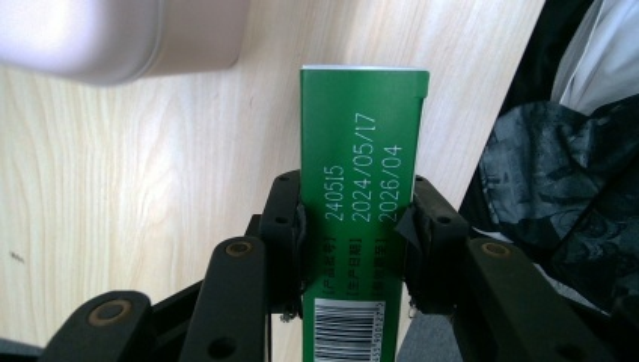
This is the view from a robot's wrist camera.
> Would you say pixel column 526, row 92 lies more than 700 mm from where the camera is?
No
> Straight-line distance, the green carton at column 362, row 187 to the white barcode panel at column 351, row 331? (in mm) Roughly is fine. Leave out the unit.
45
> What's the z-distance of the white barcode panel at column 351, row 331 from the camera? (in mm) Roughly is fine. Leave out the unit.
98
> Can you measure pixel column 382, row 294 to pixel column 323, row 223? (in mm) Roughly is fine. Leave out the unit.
28
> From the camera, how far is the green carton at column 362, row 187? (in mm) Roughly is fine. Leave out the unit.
87
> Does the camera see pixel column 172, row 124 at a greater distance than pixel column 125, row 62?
Yes
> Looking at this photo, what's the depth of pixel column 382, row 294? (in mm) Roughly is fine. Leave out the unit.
94
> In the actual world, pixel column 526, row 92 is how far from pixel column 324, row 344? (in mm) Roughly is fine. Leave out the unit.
298
